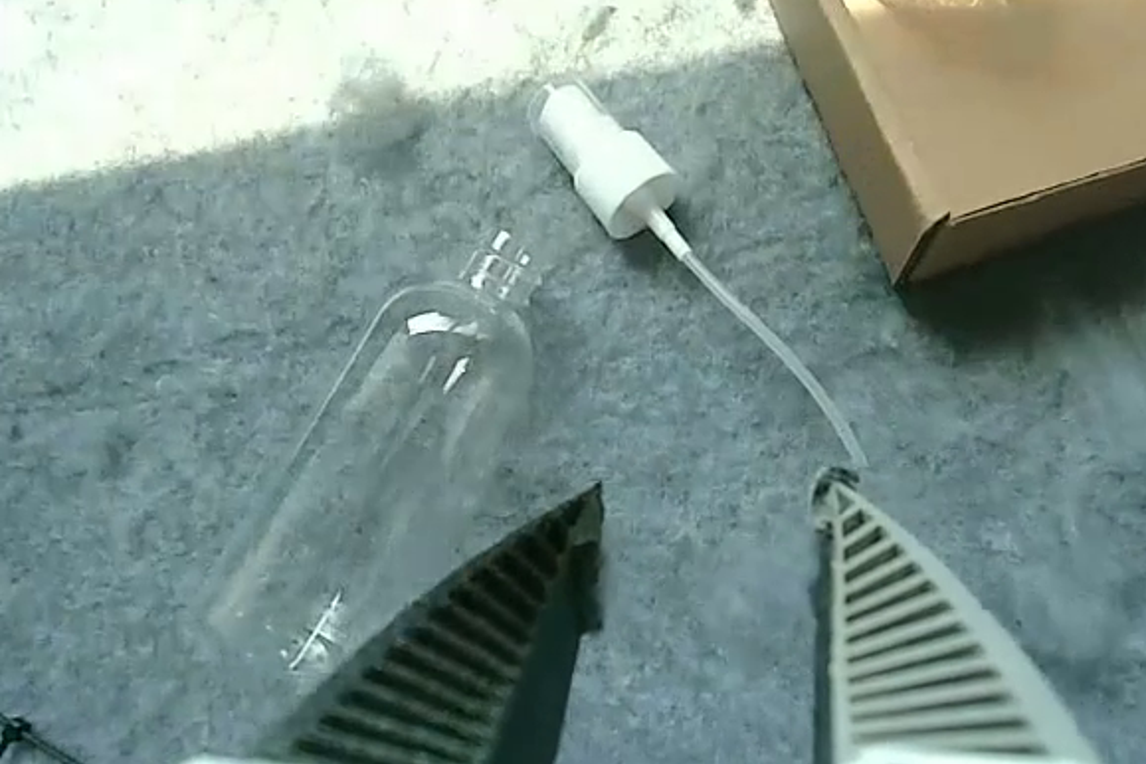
Is the bottle narrow enough for the fingers, given they open to 3cm?
no
For a robot that picked up the cardboard box near (x=992, y=115), which way would it carry it to reach the bottle, left or right in the frame?
left
In the frame, which way do you look from the cardboard box near (x=992, y=115) to find the bottle: down or up?
down
